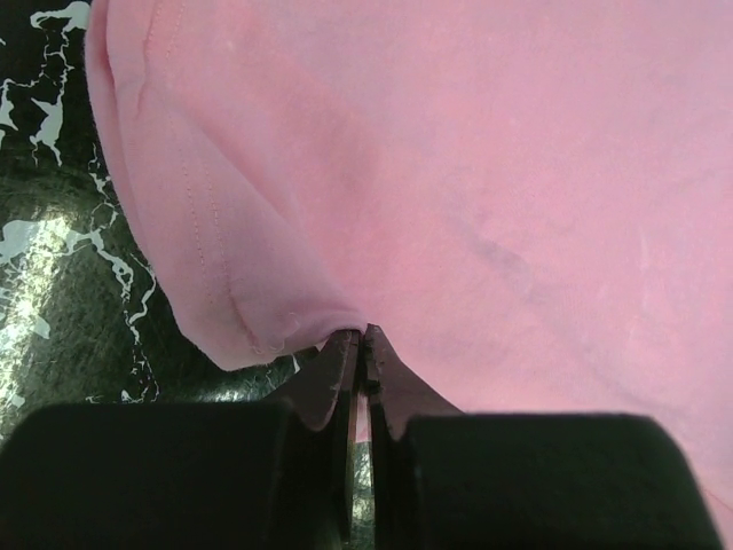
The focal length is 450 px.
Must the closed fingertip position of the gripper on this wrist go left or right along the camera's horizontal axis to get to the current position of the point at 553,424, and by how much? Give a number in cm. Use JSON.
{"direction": "right", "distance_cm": 1.6}

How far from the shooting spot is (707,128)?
0.976 feet

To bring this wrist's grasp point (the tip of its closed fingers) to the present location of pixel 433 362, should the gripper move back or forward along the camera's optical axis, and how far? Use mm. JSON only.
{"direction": "forward", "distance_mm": 70}

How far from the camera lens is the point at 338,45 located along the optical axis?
0.19m

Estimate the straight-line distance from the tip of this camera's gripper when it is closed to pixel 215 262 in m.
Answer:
0.06

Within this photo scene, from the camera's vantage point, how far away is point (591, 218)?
0.26 metres

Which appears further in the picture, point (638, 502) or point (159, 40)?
point (159, 40)

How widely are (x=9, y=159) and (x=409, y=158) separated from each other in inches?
6.02

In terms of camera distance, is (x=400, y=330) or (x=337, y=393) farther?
(x=400, y=330)

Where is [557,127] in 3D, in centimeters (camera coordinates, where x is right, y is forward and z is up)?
(10.4, 24.3, 8.3)

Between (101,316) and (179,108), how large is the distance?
0.08 m

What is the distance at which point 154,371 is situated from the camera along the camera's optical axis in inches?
6.81

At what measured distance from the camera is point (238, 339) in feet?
0.56

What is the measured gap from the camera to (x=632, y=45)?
262mm

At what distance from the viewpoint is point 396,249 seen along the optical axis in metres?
0.21

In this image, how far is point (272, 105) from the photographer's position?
0.590 feet

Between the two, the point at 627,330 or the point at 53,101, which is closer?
the point at 53,101

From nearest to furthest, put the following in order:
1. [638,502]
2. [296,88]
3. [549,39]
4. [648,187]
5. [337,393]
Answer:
[638,502] → [337,393] → [296,88] → [549,39] → [648,187]

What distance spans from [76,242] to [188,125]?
5.8 cm

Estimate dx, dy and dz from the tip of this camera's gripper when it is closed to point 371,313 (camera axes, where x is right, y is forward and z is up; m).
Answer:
(0.003, 0.055, 0.004)

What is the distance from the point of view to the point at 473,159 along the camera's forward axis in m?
0.22

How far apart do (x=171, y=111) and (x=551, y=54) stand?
0.20 metres

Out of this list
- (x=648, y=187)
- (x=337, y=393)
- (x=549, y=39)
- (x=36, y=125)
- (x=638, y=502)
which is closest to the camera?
(x=638, y=502)

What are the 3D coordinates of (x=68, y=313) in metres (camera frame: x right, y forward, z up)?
(-0.108, 0.159, -0.012)

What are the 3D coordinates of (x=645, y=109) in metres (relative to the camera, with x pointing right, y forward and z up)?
(0.170, 0.271, 0.104)

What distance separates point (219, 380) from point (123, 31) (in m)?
0.13

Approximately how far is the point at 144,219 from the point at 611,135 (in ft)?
0.83
